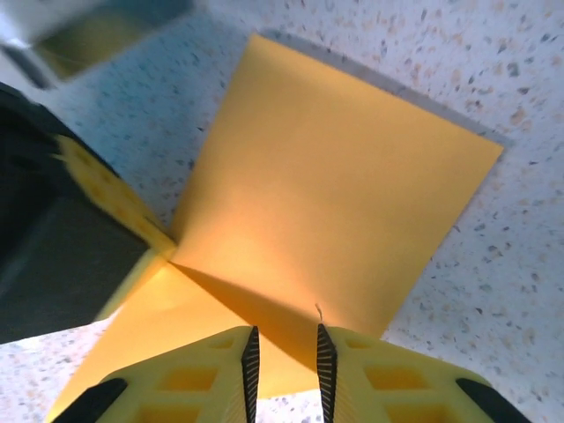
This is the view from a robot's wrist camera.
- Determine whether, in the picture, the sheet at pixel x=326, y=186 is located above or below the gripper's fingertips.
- above
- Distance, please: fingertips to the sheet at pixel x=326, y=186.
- approx. 6.2 cm
